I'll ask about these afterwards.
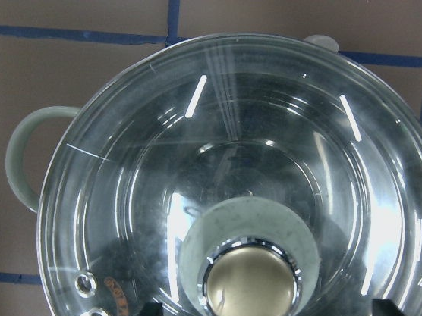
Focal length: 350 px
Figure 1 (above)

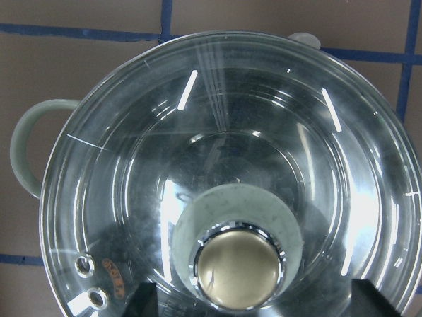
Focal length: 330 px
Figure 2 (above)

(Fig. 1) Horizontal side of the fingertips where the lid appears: right
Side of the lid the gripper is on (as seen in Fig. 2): left
